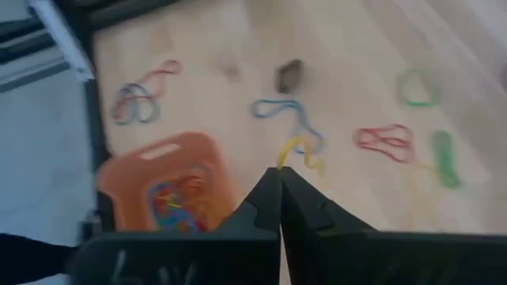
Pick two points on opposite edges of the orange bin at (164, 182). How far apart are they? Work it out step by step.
Real size ~ 13.9 cm
Edge pixels: (114, 207), (225, 172)
Size in pixels = sqrt((225 - 114)**2 + (207 - 172)**2) = 116 px
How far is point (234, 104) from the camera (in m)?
0.395
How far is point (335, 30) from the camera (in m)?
0.426
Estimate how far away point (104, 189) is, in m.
0.293
